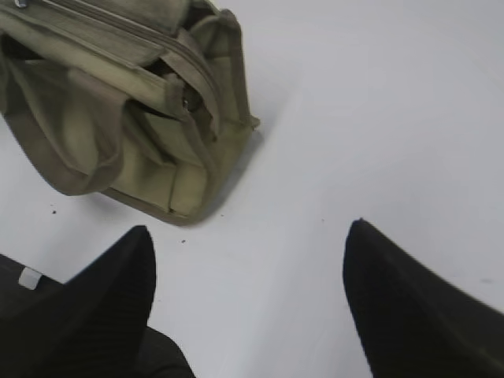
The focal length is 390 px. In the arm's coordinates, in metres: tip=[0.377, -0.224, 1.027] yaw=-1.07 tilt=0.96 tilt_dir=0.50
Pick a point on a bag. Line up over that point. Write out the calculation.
Bag: at (124, 101)
Where the gripper would land: (244, 352)
Gap right in the picture ≈ -0.082 m
Gap up in the picture ≈ 0.140 m
Picture right, in the arm's axes = (cos(yaw), sin(yaw)) = (cos(-1.07), sin(-1.07)) = (0.480, -0.877)
Picture up, in the arm's axes = (-sin(yaw), cos(yaw)) = (0.877, 0.480)
Move = gap right * picture right + gap up * picture up = -0.082 * (0.480, -0.877) + 0.140 * (0.877, 0.480) = (0.083, 0.139) m
Target = tip + move = (0.377, -0.224) + (0.083, 0.139) = (0.460, -0.085) m
Length of the move = sqrt(0.083^2 + 0.139^2) = 0.162 m
Already lined up (within 0.02 m)? 0.162 >= 0.02, so no
